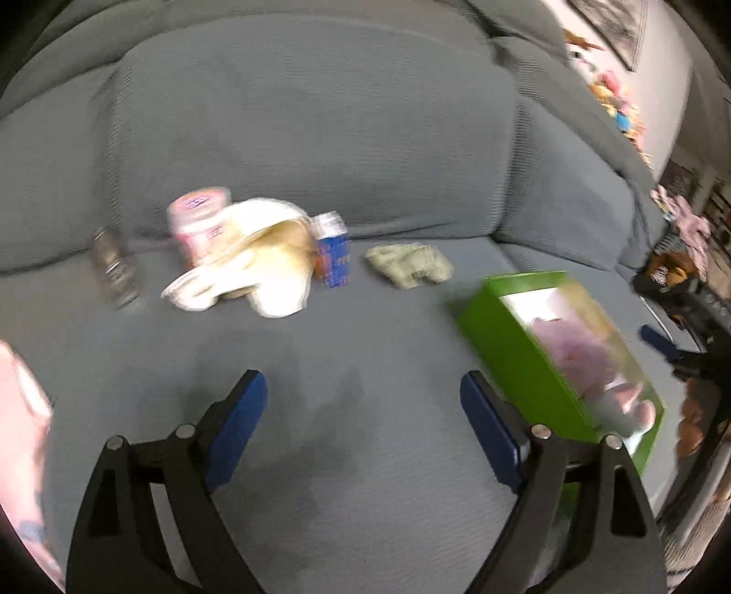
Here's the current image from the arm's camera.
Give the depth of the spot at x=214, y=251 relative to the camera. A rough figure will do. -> ~25 cm
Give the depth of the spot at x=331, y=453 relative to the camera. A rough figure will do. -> ~19 cm
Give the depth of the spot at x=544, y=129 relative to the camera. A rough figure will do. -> ~40 cm
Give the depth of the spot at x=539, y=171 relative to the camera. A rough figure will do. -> ~44 cm
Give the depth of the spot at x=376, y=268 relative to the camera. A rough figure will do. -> ~36 cm
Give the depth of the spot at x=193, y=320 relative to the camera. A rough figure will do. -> ~25 cm
